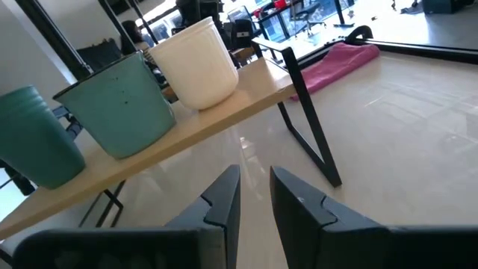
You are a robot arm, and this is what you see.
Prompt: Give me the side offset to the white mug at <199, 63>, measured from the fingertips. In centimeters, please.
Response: The left/right displacement of the white mug at <199, 63> relative to the tool tip is 5 cm left.

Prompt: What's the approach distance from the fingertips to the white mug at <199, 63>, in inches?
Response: Moving straight along its axis, the tool tip reaches the level of the white mug at <199, 63> after 7 in.

